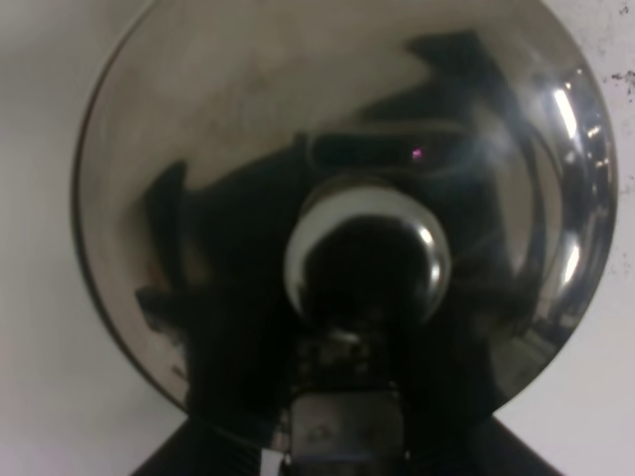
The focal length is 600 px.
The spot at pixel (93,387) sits 0.190 m from the camera.
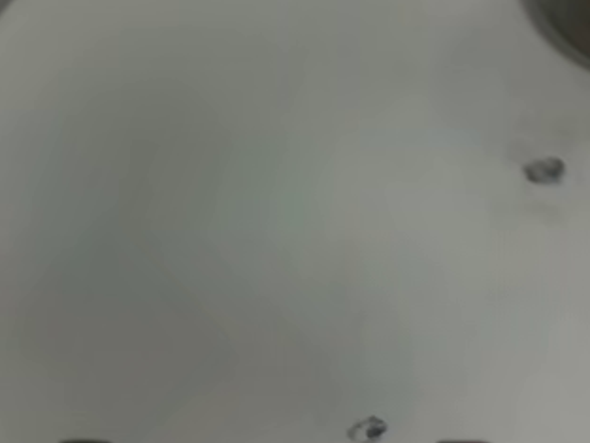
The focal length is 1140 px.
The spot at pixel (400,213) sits 0.353 m from the camera.
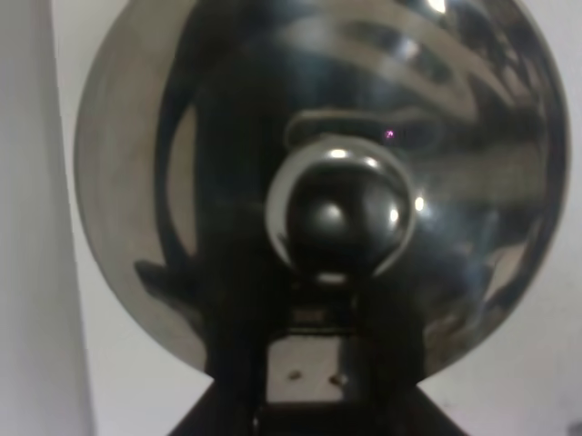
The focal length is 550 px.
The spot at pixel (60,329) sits 0.353 m from the camera.
